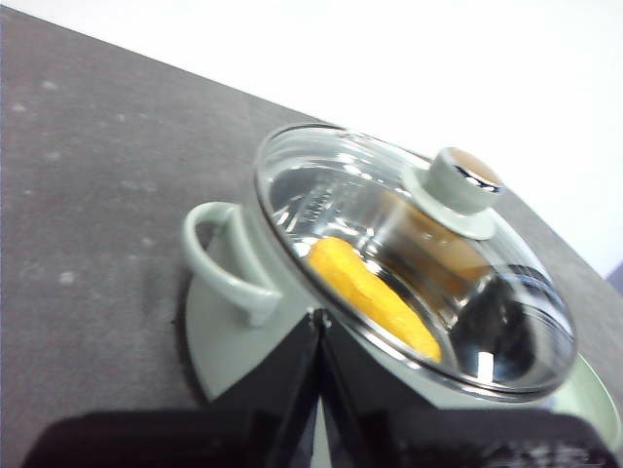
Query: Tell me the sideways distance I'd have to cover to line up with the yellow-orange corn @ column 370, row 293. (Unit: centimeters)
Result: right 3.8 cm
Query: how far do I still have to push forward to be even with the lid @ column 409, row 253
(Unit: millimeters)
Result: 253 mm
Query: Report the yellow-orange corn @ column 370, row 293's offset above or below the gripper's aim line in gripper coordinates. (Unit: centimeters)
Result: down 8.2 cm
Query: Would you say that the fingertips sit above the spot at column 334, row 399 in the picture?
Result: yes
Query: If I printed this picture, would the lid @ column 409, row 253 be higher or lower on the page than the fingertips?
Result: higher
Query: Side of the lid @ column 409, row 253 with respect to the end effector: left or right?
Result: right
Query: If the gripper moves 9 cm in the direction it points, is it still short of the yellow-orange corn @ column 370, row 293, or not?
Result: yes
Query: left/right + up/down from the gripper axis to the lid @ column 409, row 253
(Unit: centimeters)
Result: right 8.2 cm, down 8.4 cm
